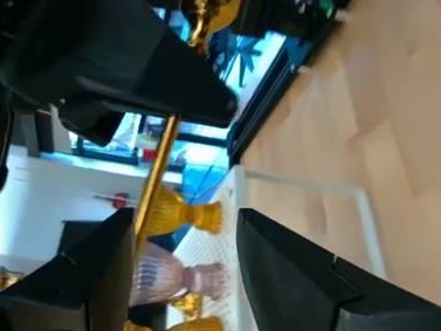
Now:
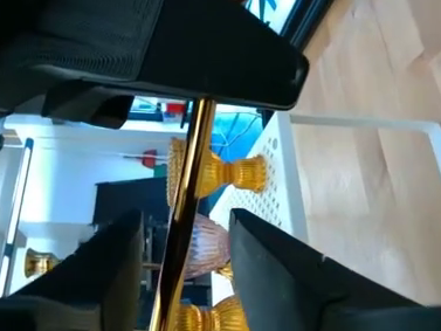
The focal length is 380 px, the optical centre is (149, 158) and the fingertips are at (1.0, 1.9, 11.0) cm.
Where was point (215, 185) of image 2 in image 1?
[178, 223]
